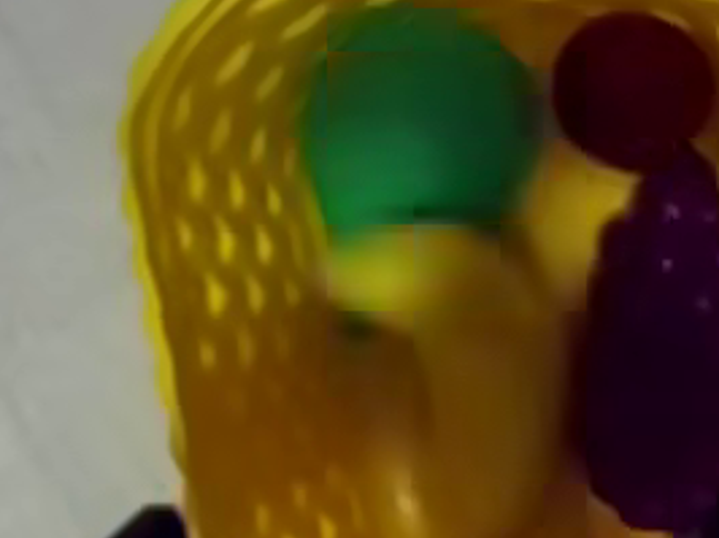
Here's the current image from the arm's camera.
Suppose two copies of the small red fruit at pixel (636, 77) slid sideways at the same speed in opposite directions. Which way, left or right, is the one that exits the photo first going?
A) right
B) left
A
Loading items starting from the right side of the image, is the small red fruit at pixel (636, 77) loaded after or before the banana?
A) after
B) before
B
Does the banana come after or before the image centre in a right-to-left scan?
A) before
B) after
A
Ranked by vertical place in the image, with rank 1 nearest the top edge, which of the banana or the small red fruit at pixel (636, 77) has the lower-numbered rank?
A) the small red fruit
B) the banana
A
